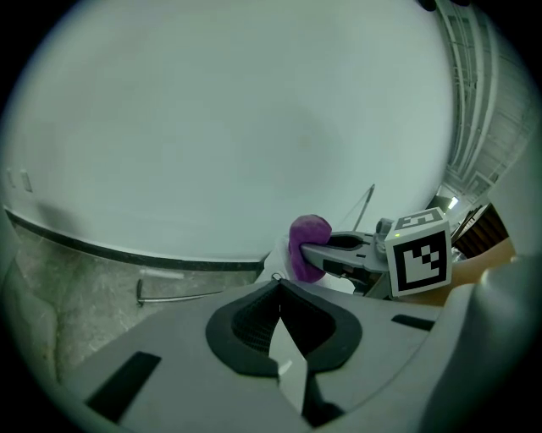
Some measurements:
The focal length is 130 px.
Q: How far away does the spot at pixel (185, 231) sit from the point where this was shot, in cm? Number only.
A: 44.0
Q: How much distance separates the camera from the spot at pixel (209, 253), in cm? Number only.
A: 55.4
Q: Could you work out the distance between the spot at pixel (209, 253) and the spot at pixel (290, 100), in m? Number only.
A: 0.674
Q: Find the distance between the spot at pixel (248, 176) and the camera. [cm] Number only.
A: 40.6
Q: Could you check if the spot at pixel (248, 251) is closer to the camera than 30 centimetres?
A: nope
